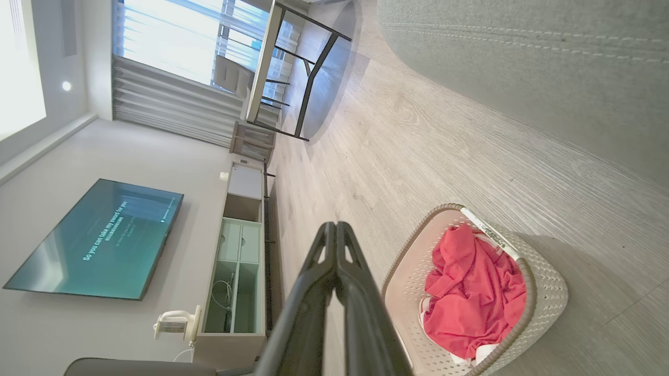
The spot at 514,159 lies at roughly fifty centimetres from the camera.
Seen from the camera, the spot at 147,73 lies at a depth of three hundred sixty-one centimetres.
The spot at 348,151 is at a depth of one hundred twenty-five centimetres.
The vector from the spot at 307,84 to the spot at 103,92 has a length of three hundred fifty-one centimetres.
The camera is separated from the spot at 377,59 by one hundred seventeen centimetres.
